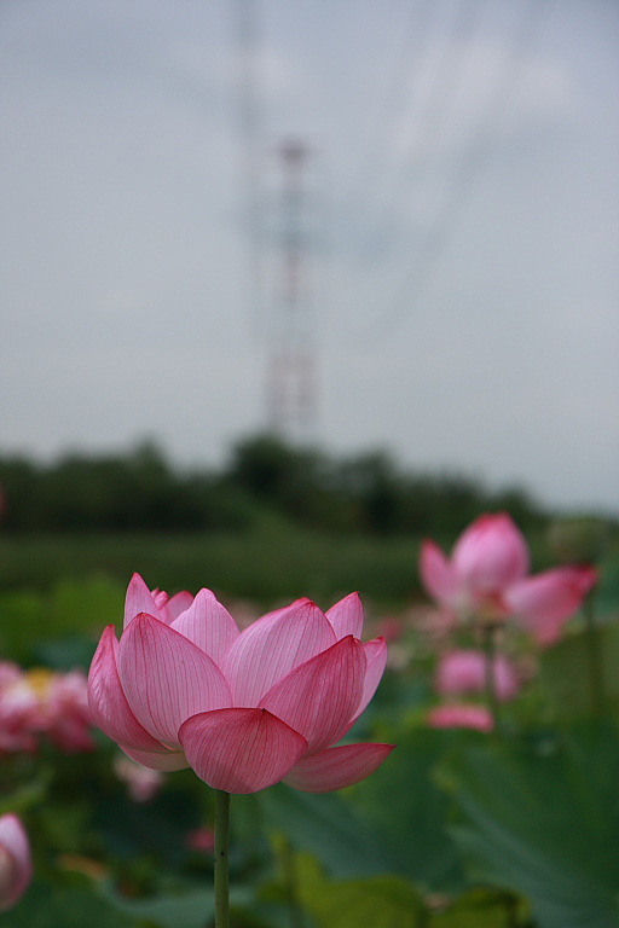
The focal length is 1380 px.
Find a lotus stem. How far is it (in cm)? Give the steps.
Position in the image: (594, 659)
Opposite edges: (589, 593), (599, 717)
Size in pixels = √((599 − 589)² + (717 − 593)²) = 124 px
Physical size ≈ 15.2 cm
Depth = focal length × physical size ÷ size in pixels = 1380 × 15.2 ÷ 124 = 169.2 cm
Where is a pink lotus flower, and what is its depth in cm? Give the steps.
Position in the image: (238, 692)
Opposite edges: (91, 673), (366, 705)
Size in pixels = √((366 − 91)² + (705 − 673)²) = 277 px
Physical size ≈ 17.2 cm
Depth = focal length × physical size ÷ size in pixels = 1380 × 17.2 ÷ 277 = 85.7 cm
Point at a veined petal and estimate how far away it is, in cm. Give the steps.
Position in the image: (167, 678)
Opposite edges: (129, 622), (192, 714)
Size in pixels = √((192 − 129)² + (714 − 622)²) = 112 px
Physical size ≈ 6.8 cm
Depth = focal length × physical size ÷ size in pixels = 1380 × 6.8 ÷ 112 = 83.8 cm
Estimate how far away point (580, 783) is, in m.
1.504
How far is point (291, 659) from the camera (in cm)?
85.6
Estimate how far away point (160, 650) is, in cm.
84.1
